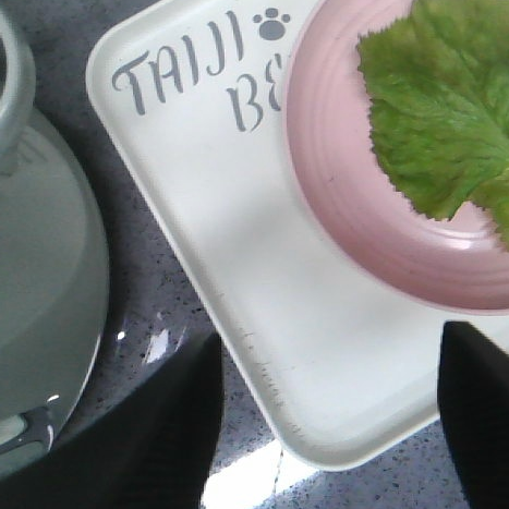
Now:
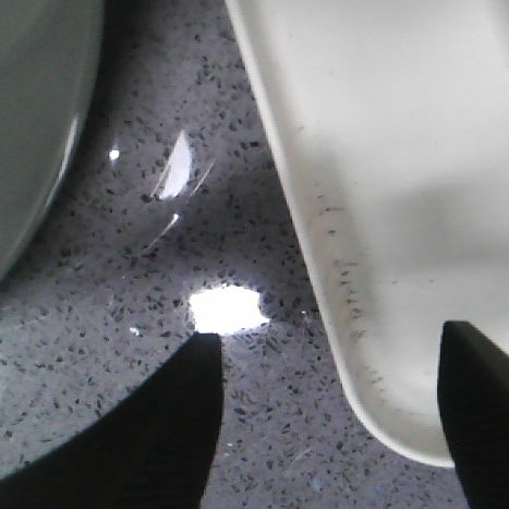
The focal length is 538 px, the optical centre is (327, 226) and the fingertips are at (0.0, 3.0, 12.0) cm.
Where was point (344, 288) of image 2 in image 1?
[265, 378]
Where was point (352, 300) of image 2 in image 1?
[271, 384]
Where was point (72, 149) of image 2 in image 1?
[99, 343]
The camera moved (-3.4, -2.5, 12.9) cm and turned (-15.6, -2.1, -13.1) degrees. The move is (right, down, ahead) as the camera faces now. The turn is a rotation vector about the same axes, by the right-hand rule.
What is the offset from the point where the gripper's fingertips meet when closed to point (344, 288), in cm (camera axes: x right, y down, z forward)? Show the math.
Same point in image 1: (265, 378)
Lens distortion: small
With the camera's turn undone = (265, 378) rotated by (15.6, 2.1, 13.1) degrees = (271, 214)
Shift in y = 214 - 288 = -74 px
Pixels from centre = 214 - 226 = -12 px
Depth = (focal length * move down - pixels from centre * move ahead) / shift = (538 * (-2.5) - (-12) * 12.9) / (-74) = (-1345 - (-154.8)) / (-74) = -1190.2 / (-74) = 16.1 cm
Right of the camera = (x - centre x) * depth / focal length = (344 - 327) * 16.1 / 538 = 0.5 cm
Down from the camera = (y - centre y) * depth / focal length = (288 - 226) * 16.1 / 538 = 1.9 cm
From the fingertips = (right, down, depth) - fingertips = (0.5, 1.9, 16.1) - (0.0, 3.0, 12.0) = (0.5, -1.1, 4.1) cm
Would closing now pinch that exact spot? no
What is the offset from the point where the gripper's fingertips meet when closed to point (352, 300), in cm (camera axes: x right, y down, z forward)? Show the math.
Same point in image 1: (271, 384)
Lens distortion: small
With the camera's turn undone = (271, 384) rotated by (15.6, 2.1, 13.1) degrees = (276, 220)
Shift in y = 220 - 300 = -80 px
Pixels from centre = 220 - 226 = -6 px
Depth = (focal length * move down - pixels from centre * move ahead) / shift = (538 * (-2.5) - (-6) * 12.9) / (-80) = (-1345 - (-77.4)) / (-80) = -1267.6 / (-80) = 15.8 cm
Right of the camera = (x - centre x) * depth / focal length = (352 - 327) * 15.8 / 538 = 0.7 cm
Down from the camera = (y - centre y) * depth / focal length = (300 - 226) * 15.8 / 538 = 2.2 cm
From the fingertips = (right, down, depth) - fingertips = (0.7, 2.2, 15.8) - (0.0, 3.0, 12.0) = (0.7, -0.8, 3.8) cm
Would closing now pinch that exact spot? no
